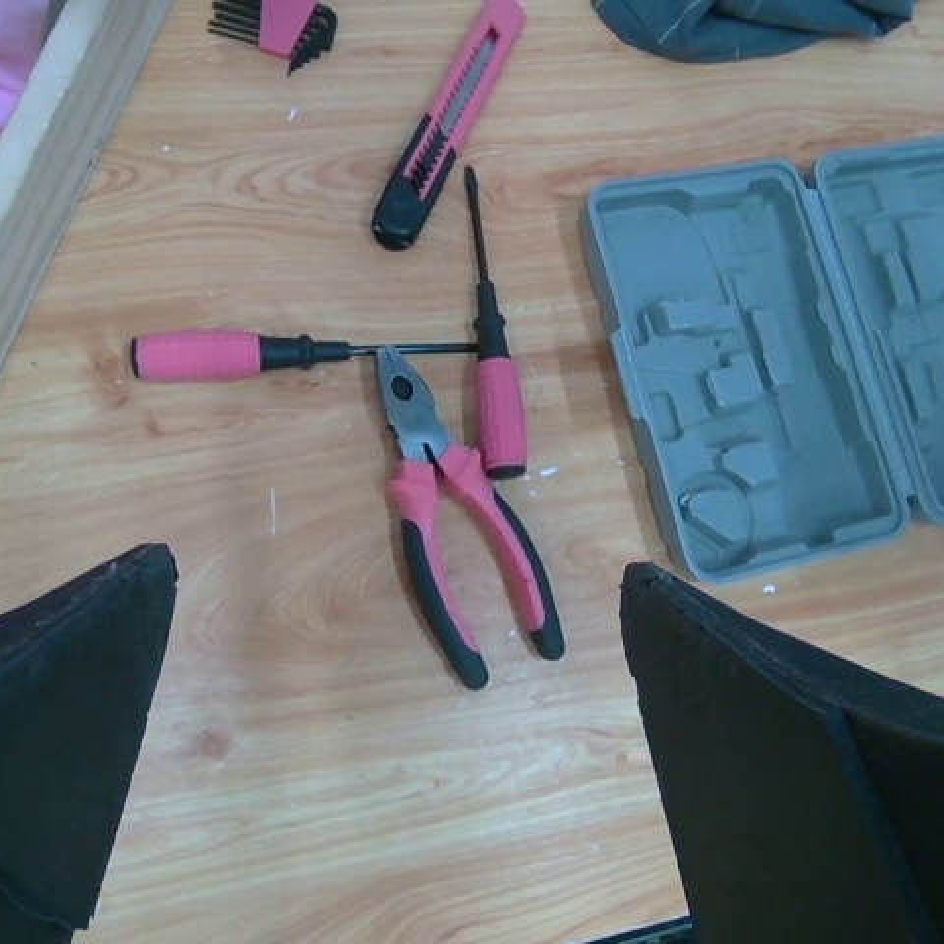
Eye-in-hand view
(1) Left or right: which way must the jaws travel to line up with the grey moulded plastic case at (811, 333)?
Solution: right
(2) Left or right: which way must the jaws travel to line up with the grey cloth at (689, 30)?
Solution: right
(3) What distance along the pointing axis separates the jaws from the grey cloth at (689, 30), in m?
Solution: 0.361 metres
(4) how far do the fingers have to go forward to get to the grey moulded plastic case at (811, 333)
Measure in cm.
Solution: 23.5 centimetres
